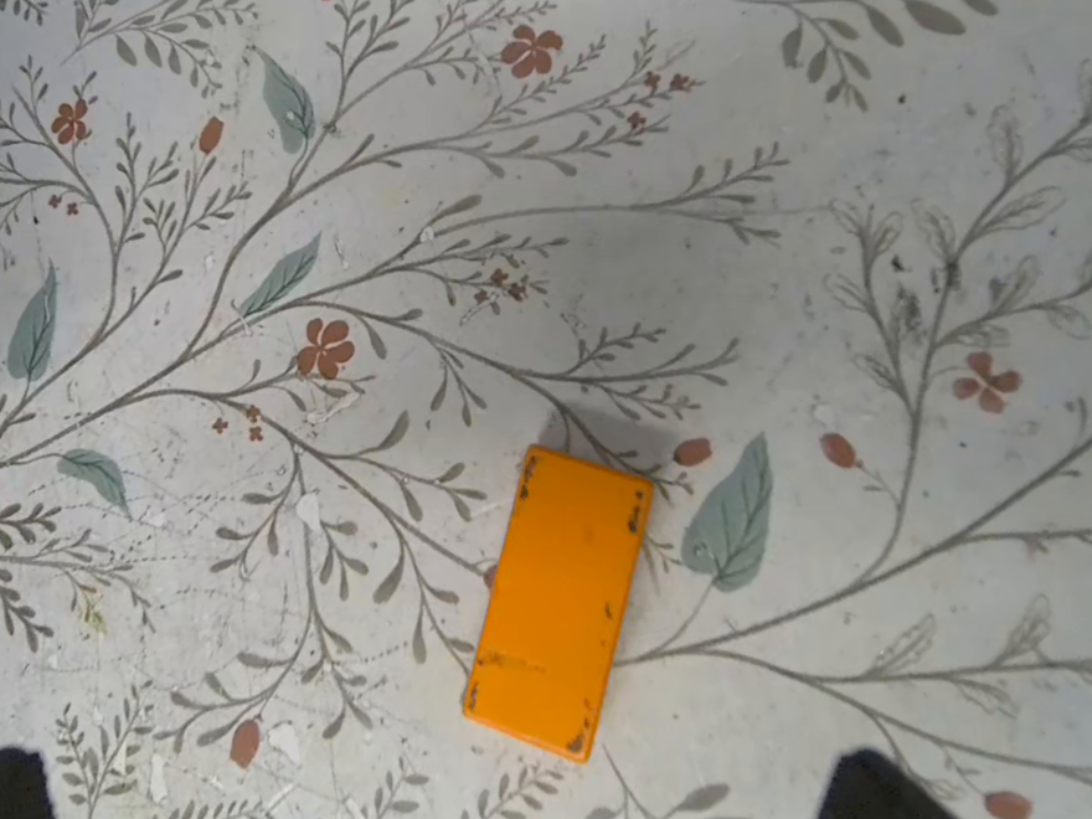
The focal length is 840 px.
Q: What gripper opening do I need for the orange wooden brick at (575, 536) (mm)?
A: 28 mm
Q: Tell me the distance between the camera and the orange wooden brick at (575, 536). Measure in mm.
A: 183 mm
